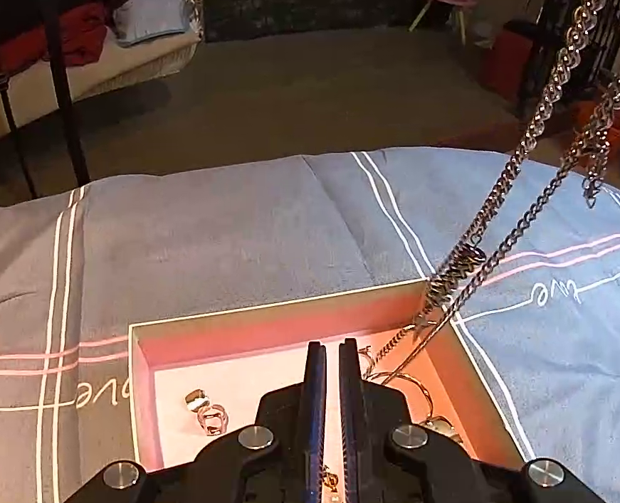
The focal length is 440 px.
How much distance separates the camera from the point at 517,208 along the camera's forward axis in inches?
16.77

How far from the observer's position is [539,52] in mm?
1655

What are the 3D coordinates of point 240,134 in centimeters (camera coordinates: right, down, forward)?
(-24.7, -41.2, 150.1)

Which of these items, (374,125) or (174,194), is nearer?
(174,194)

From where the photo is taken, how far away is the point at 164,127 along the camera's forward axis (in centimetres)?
151.9

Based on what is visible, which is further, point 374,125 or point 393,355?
point 374,125

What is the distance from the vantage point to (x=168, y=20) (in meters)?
1.227

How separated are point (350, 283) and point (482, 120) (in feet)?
5.417

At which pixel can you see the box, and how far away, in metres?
(164,403), 0.262 metres

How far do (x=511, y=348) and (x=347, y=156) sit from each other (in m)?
0.275

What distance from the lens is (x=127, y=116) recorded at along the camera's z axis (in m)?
1.577

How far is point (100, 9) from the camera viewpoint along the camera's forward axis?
117.9 centimetres

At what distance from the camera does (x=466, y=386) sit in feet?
0.828

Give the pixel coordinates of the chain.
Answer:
(541, 118)

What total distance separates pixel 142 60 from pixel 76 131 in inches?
20.62

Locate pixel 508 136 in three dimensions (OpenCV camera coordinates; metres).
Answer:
(0.825, -0.480, 1.645)

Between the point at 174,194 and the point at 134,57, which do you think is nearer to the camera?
the point at 174,194

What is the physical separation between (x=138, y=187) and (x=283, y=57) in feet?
6.117

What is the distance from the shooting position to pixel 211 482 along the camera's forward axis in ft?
0.227
